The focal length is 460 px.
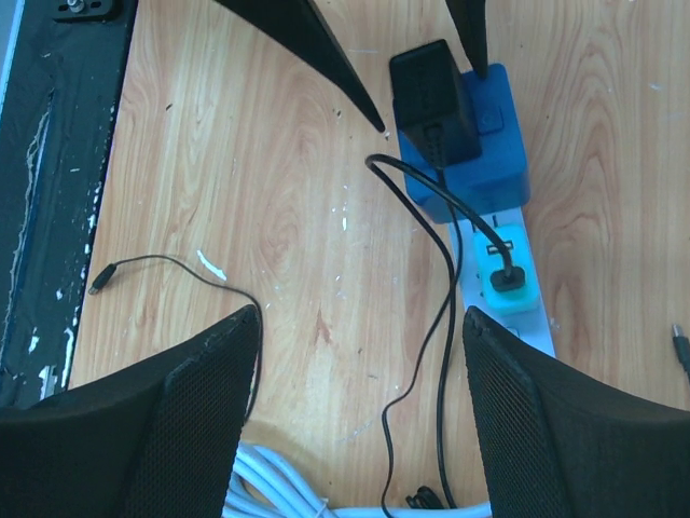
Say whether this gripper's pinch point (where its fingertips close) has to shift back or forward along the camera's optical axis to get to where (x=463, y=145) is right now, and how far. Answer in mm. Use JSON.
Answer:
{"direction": "forward", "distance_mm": 50}

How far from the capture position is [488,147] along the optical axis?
212 mm

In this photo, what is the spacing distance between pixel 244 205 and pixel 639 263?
27.1 cm

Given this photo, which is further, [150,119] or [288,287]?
[150,119]

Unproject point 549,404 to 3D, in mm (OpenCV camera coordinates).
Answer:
(33, 23, 72)

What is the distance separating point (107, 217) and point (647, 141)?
1.314ft

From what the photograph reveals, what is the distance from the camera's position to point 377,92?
0.34m

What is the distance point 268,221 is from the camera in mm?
345

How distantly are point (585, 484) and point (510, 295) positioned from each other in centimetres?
16.3

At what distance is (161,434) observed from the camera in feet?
0.28

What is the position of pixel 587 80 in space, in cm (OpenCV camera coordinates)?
(16.0, -11.8, 29.3)

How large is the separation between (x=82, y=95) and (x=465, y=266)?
361mm

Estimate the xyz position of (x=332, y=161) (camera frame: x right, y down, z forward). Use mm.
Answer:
(-8, -71, 338)

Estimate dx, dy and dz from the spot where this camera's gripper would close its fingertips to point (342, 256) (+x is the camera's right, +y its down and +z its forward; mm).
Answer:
(-6, -21, 175)

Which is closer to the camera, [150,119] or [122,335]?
[122,335]

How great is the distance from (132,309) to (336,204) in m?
0.18

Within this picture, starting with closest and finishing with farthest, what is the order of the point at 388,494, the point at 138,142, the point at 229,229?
the point at 388,494, the point at 229,229, the point at 138,142

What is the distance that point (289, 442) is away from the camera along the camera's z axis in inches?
12.37

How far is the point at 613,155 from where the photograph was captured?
0.28 metres

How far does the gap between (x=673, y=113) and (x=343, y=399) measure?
27.9cm

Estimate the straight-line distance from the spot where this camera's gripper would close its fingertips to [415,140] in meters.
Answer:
0.08

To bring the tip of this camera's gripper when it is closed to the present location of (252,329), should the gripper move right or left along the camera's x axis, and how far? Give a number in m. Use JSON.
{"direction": "left", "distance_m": 0.033}

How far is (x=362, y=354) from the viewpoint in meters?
0.31

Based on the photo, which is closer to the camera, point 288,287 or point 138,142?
point 288,287

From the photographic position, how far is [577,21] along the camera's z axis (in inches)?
11.84

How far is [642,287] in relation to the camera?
0.26m

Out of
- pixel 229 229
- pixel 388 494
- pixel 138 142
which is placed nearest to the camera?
pixel 388 494
